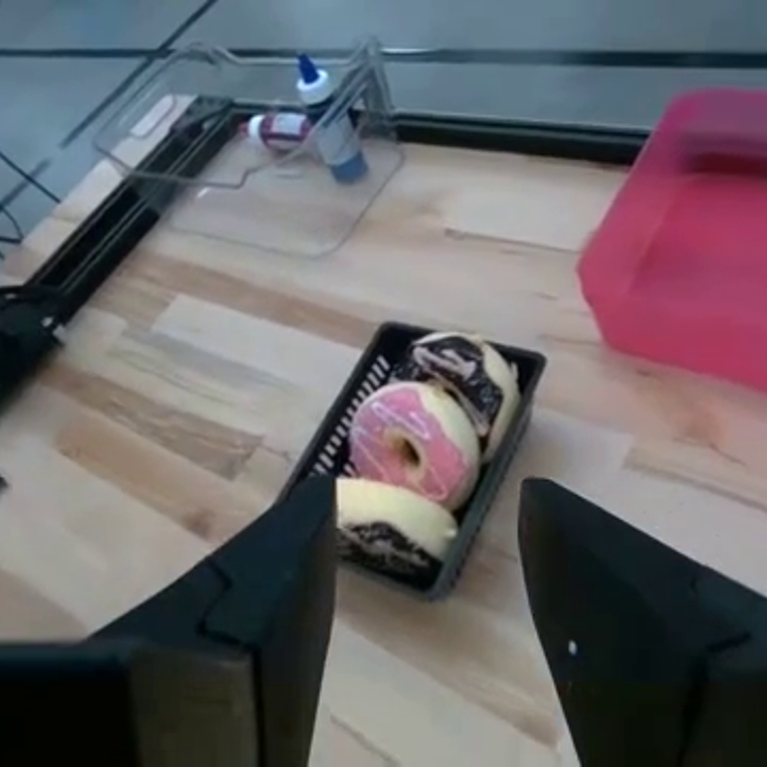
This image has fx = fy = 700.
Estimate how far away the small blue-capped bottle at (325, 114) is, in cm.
58.2
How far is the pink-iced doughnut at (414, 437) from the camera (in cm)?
41.8
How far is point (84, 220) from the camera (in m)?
0.735
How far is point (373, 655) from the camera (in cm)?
38.8
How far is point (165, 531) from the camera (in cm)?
48.7
